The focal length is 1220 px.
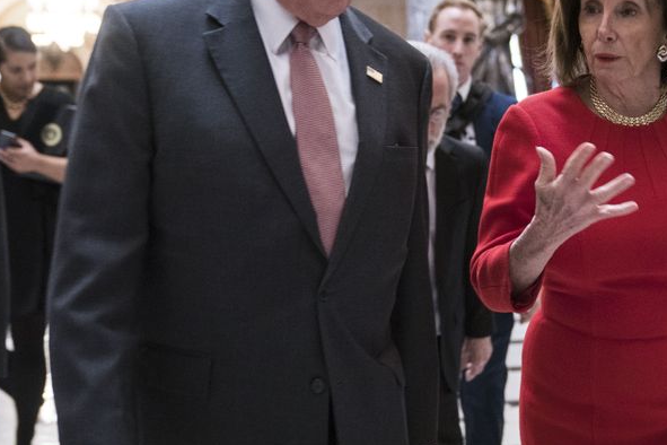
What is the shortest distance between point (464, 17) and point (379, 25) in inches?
79.2

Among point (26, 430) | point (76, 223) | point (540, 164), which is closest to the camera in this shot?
point (76, 223)

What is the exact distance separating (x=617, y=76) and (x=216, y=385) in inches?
36.4

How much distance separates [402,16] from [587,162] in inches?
644

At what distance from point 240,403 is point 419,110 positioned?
0.57m

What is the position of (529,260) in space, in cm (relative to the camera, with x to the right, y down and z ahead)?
(33, 6, 202)

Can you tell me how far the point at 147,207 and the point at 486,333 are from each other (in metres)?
1.85

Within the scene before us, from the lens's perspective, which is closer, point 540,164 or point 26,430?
point 540,164

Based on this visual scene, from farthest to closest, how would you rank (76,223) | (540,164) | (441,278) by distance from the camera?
1. (441,278)
2. (540,164)
3. (76,223)

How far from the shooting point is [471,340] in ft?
11.4

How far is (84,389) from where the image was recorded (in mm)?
1694

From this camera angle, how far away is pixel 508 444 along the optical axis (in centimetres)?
587

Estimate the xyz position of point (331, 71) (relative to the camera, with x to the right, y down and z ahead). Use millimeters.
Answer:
(-2, -233, 1907)

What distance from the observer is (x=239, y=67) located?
1.81m

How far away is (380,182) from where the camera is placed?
1.86 m

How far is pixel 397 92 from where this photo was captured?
1956mm

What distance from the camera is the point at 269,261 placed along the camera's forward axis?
1778 mm

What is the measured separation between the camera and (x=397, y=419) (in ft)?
6.24

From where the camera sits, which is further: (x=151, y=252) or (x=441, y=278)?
(x=441, y=278)

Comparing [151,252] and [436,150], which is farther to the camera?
[436,150]

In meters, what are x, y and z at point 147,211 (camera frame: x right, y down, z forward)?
(-0.26, -0.02, 1.79)

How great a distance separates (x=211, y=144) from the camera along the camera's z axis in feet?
5.81

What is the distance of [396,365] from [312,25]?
55cm
